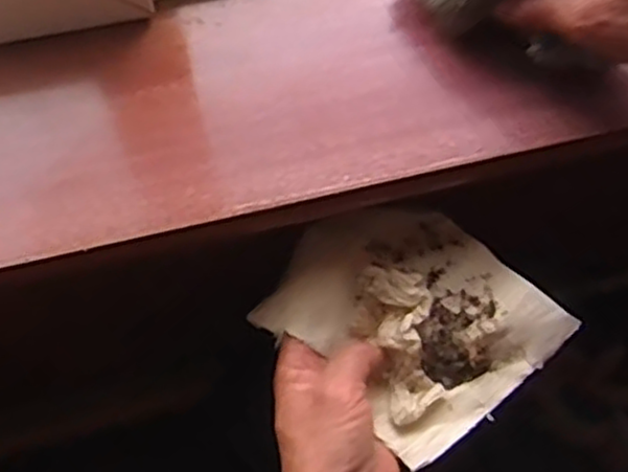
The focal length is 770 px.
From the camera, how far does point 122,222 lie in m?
0.360

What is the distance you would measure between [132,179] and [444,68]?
0.547ft

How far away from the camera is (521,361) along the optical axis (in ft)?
1.286

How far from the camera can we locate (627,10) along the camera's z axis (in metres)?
0.334

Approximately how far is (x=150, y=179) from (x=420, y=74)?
0.145 m

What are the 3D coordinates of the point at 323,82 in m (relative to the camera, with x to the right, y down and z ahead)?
(0.005, -0.078, 0.396)

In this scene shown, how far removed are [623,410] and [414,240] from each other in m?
0.312

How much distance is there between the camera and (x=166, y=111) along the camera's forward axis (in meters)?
0.388

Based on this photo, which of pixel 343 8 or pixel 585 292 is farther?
pixel 585 292

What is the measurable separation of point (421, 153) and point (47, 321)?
1.262 ft

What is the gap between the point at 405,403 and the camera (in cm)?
38.7

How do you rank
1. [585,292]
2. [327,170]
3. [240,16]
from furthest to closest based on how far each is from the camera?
[585,292] → [240,16] → [327,170]

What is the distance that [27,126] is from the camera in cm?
38.1

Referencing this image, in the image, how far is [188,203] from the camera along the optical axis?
0.365m

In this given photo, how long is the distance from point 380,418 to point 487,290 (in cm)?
8.7

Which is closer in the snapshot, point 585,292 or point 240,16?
point 240,16

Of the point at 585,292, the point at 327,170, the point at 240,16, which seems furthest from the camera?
the point at 585,292

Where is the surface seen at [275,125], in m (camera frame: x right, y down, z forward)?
(-0.019, -0.055, 0.385)

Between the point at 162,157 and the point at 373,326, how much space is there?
0.450 ft

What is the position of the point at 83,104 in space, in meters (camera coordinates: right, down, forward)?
(-0.114, -0.065, 0.387)

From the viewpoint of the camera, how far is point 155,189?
0.369 m

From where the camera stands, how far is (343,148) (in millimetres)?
378

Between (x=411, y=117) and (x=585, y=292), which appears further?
(x=585, y=292)
